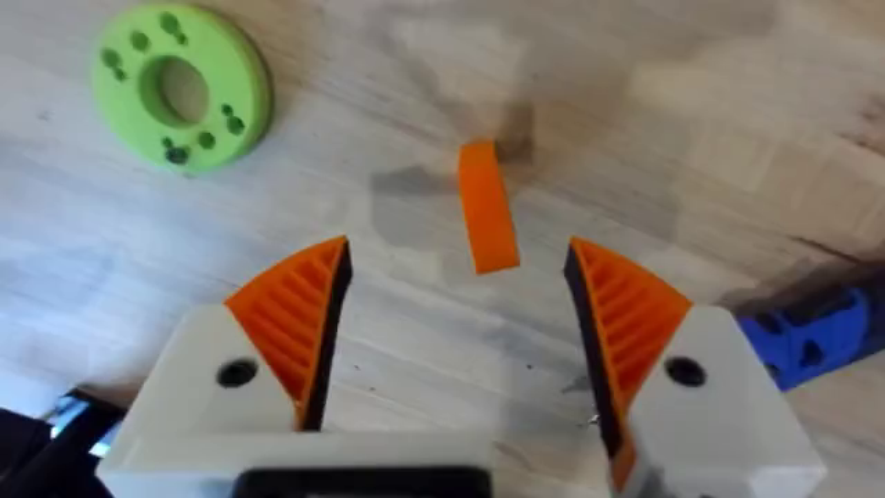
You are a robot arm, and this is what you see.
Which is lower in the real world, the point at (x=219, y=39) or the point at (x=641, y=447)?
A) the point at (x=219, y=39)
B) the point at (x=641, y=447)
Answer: A
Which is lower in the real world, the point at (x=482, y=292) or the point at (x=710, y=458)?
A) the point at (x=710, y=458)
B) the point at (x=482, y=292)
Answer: B
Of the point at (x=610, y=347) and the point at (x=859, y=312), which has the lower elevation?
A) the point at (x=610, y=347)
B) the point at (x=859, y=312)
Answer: B
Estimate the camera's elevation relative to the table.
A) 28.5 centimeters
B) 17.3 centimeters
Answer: A
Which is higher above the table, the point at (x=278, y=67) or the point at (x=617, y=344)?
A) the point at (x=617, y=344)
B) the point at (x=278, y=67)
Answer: A
